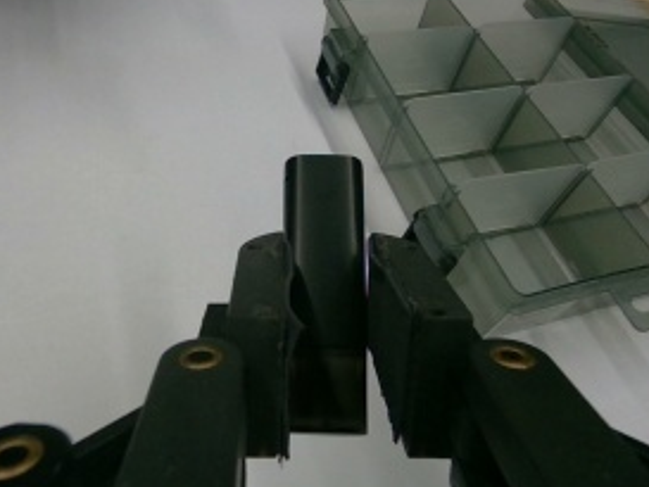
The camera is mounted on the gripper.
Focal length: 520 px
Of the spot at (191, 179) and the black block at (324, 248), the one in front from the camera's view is the black block at (324, 248).
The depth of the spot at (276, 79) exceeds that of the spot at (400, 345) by 21.4 centimetres.
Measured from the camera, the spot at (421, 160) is 21.6 centimetres away.
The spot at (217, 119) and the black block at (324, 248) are 19.1 centimetres apart.
